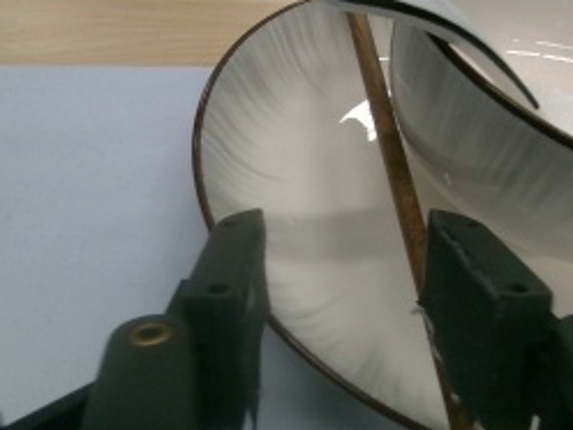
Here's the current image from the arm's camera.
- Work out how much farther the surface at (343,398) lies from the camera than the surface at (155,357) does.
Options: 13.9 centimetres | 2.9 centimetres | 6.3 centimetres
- 6.3 centimetres
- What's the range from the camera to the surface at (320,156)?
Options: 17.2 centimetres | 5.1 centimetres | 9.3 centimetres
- 17.2 centimetres
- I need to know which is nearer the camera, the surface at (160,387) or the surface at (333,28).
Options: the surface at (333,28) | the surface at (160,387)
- the surface at (160,387)
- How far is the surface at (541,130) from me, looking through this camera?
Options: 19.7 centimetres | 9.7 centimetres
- 9.7 centimetres
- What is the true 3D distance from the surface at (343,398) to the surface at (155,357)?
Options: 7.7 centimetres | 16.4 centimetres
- 7.7 centimetres
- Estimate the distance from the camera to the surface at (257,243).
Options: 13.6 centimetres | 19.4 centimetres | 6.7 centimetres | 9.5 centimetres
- 9.5 centimetres
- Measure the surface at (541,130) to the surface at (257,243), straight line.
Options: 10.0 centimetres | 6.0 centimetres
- 6.0 centimetres
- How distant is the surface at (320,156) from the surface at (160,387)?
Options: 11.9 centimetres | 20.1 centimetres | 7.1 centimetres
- 11.9 centimetres
